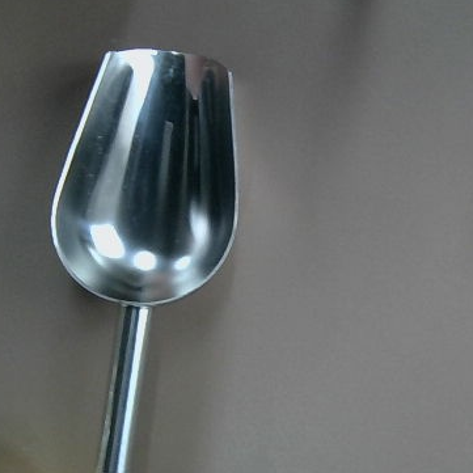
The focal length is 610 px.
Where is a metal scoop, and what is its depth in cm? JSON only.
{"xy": [144, 199], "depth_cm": 33.3}
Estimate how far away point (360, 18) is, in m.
0.35
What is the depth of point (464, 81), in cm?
35.0
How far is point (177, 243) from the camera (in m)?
0.34
